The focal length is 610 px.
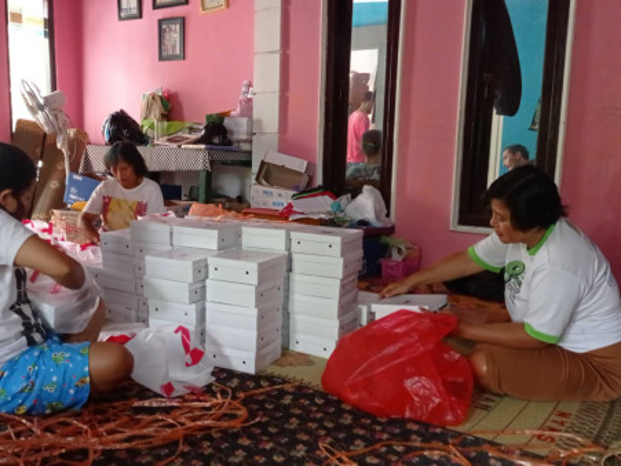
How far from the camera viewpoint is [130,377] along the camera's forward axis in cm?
216

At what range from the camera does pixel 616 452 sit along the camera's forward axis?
5.79 ft

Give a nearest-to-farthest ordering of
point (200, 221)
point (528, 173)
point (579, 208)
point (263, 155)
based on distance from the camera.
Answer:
point (528, 173)
point (200, 221)
point (579, 208)
point (263, 155)

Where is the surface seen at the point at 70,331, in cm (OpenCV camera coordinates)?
(-90, 37, 224)

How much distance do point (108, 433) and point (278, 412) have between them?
1.79 ft

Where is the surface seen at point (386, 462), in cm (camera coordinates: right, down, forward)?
(21, 64, 171)

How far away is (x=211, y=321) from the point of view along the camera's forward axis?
2389 mm

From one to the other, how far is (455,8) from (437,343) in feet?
8.89

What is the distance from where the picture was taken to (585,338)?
213 centimetres

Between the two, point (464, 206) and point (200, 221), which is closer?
point (200, 221)

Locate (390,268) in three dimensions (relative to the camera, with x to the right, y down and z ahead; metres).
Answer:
(0.52, 0.23, 4.01)

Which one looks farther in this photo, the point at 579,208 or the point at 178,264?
the point at 579,208

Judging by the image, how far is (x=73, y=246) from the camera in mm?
3288

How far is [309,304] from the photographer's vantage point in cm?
254

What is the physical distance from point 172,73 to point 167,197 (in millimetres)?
1389

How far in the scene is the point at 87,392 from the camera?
6.18 ft

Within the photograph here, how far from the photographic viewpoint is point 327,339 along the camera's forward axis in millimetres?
2522

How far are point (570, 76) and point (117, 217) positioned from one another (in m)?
2.75

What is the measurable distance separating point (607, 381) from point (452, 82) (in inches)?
93.7

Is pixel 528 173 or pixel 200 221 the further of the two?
pixel 200 221

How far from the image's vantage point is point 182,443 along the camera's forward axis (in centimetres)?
176

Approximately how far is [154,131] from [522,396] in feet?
13.2

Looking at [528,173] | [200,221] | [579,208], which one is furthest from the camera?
[579,208]
